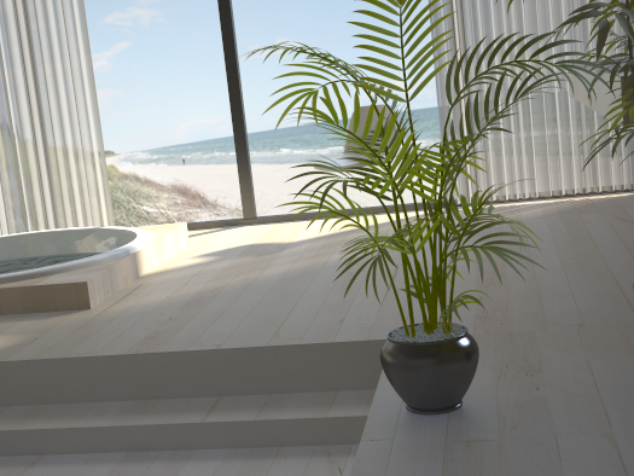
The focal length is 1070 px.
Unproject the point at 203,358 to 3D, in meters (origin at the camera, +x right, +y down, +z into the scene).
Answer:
(-0.40, 0.42, 3.74)

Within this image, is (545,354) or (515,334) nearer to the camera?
(545,354)

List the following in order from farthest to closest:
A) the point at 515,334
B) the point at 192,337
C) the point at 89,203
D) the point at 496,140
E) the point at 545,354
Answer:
the point at 89,203
the point at 496,140
the point at 192,337
the point at 515,334
the point at 545,354

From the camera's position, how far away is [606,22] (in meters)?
2.41

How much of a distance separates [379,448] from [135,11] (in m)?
14.4

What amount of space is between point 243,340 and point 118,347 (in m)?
0.47

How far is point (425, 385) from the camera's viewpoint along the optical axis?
9.06 feet

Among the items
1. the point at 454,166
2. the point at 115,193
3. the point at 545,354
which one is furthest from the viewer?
the point at 115,193

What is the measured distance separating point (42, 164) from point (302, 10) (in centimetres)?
1036

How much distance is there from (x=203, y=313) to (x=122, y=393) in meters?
0.62

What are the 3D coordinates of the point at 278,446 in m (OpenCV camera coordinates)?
(-0.13, 0.68, 3.47)

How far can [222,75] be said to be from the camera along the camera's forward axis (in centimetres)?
1662

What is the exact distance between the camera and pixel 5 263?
6.09 meters

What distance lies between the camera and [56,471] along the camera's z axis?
11.2ft

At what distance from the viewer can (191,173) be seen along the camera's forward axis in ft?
54.9

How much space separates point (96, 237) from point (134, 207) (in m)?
10.5

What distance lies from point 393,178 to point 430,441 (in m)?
0.66

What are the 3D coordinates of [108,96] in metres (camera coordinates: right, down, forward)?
(-3.21, -2.18, 16.22)

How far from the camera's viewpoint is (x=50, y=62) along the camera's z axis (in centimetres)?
666

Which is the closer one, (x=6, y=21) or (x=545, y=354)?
(x=545, y=354)

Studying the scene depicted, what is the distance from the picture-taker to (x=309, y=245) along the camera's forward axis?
18.7 feet

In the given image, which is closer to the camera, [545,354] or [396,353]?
[396,353]

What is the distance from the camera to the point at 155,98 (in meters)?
16.5
